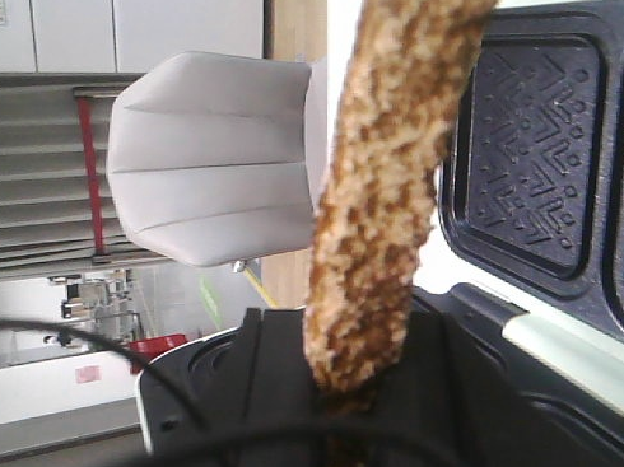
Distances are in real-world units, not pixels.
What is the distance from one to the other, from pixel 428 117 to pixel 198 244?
1.368 metres

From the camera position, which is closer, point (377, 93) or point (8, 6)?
point (377, 93)

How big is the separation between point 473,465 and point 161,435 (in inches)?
7.76

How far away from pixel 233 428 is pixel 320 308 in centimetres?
2.0

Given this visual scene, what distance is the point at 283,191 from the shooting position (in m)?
1.531

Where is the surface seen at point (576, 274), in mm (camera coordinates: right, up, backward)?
(119, -18, -278)

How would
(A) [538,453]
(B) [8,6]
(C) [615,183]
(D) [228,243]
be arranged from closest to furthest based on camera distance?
(A) [538,453], (C) [615,183], (D) [228,243], (B) [8,6]

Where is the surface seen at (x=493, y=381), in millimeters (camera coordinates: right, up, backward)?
(26, -21, -88)

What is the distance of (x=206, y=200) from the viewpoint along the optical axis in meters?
1.485

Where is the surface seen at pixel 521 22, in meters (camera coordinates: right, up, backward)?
(0.100, 0.101, -0.290)

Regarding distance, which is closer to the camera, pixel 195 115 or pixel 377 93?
pixel 377 93

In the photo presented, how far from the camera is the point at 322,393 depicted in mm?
94

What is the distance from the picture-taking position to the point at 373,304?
0.291ft

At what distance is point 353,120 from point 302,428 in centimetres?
4.0

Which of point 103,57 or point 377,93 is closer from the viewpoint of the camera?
point 377,93

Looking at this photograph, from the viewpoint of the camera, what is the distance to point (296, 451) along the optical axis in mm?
81

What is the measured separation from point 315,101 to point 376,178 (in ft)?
4.632

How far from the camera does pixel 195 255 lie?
4.603 ft

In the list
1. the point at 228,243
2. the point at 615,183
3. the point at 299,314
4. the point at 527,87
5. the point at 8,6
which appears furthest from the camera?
the point at 8,6

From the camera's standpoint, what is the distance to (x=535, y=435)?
0.257ft

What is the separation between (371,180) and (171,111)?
4.687 ft

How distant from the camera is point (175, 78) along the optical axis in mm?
1385

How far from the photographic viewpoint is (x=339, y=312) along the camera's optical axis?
0.291 ft
